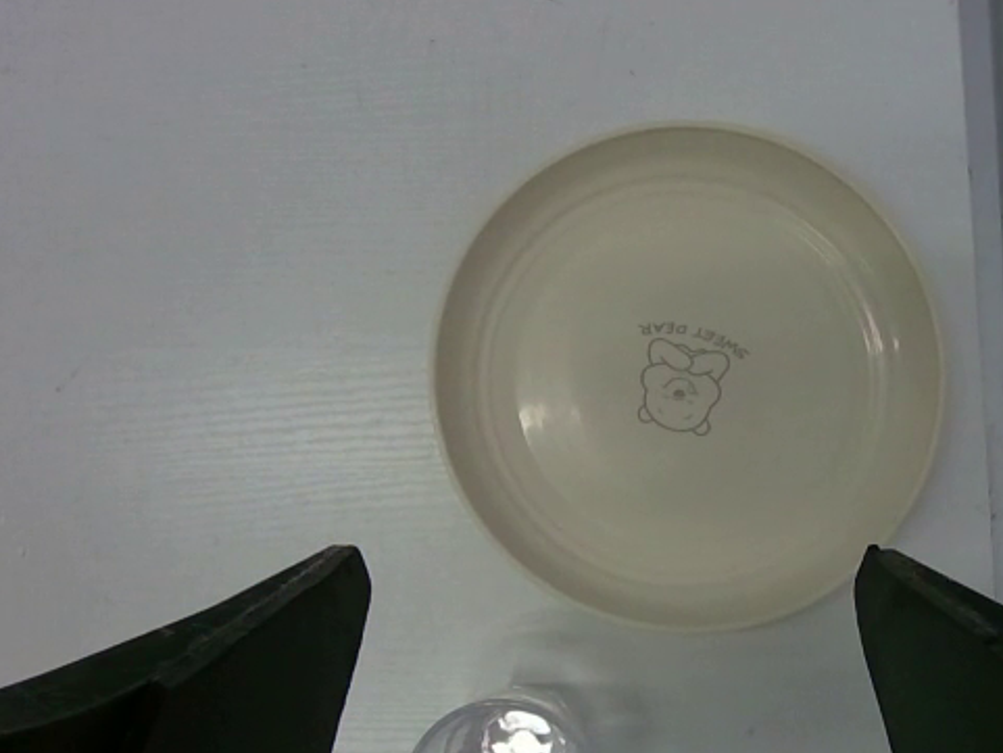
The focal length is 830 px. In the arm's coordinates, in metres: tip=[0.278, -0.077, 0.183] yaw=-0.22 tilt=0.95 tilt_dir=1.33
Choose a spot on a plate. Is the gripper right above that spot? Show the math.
Plate: at (691, 401)
Going straight down, the gripper lands at: (606, 544)
Error right in the image ≈ 0.035 m
Error up in the image ≈ 0.057 m
Image right, in the arm's axes = (cos(yaw), sin(yaw)) = (cos(-0.22), sin(-0.22)) = (0.976, -0.218)
Image up, in the arm's axes = (-sin(yaw), cos(yaw)) = (0.218, 0.976)
Move = error right × image right + error up × image up = 0.035 × (0.976, -0.218) + 0.057 × (0.218, 0.976) = (0.047, 0.048) m
Goal = tip + move = (0.278, -0.077) + (0.047, 0.048) = (0.325, -0.029) m
Length of the move = √(0.047² + 0.048²) = 0.067 m
Lined up (within 0.02 m)? 0.067 ≥ 0.02, so no
